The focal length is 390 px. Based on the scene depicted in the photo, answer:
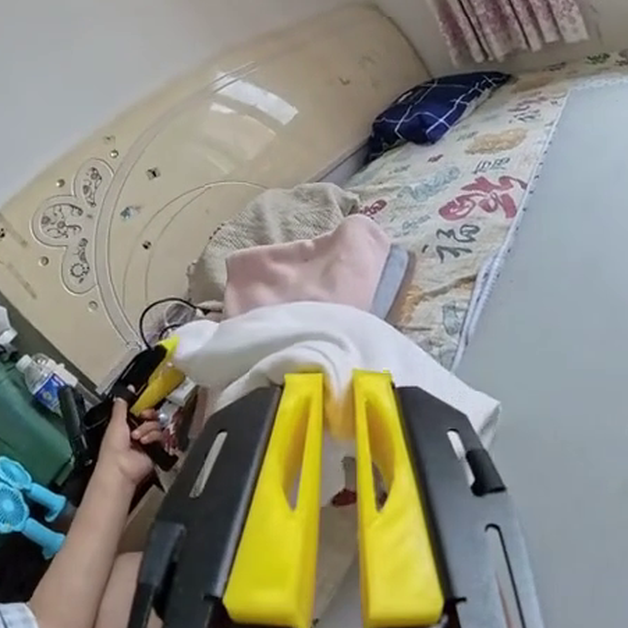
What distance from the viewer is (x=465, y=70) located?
7.783ft

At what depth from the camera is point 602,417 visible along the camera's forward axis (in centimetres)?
42.1

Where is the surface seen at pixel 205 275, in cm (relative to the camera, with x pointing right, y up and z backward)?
(-38.4, 14.5, -137.0)

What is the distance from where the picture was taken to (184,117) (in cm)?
179.3

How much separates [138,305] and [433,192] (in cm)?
126.8

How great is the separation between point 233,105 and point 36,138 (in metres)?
0.977

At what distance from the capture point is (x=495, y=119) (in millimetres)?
1683

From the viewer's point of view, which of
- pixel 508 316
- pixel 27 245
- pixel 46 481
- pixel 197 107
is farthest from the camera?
pixel 197 107

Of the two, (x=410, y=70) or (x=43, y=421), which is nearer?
(x=43, y=421)

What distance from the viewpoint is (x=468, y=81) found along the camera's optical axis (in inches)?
83.72

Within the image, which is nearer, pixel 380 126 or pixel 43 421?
pixel 43 421

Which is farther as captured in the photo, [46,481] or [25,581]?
[46,481]

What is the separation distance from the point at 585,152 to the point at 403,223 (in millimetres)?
640

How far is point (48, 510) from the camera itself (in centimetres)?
101.3

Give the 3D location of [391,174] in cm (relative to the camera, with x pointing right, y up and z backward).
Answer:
(34.1, 63.3, -170.5)

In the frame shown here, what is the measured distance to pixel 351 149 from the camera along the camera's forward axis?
2248 mm

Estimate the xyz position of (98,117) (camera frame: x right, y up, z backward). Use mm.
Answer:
(-1009, 954, -1605)

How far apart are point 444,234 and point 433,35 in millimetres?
2211

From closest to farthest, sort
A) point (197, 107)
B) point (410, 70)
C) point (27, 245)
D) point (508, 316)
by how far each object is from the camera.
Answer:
point (508, 316), point (27, 245), point (197, 107), point (410, 70)

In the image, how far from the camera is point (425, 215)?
1242mm

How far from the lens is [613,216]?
71.1cm

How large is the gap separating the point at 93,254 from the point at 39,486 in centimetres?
96.0

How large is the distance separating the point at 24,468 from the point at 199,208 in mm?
1300
